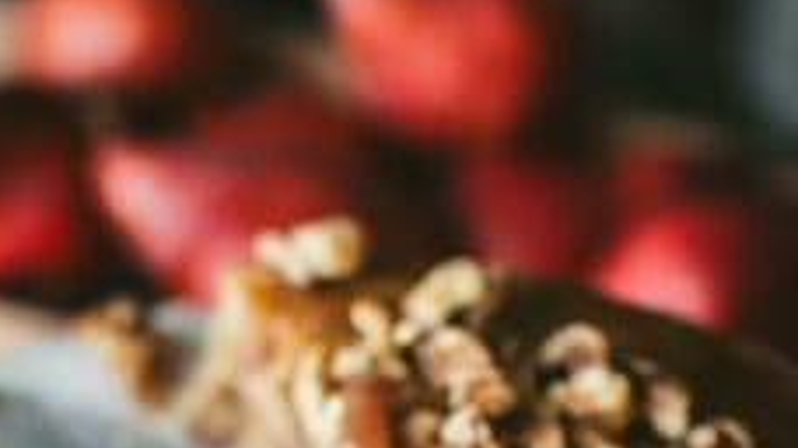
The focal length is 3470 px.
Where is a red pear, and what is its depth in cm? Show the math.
Position in the image: (232, 204)
Endpoints: (103, 204), (407, 204)
Size in the image = 407 - 103 = 304 px
Physical size ~ 7.6 cm
Distance from the camera = focal length * physical size / size in the image = 3470 * 7.6 / 304 = 86.8 cm
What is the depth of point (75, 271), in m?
0.910
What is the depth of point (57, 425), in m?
0.752
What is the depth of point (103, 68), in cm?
93.8
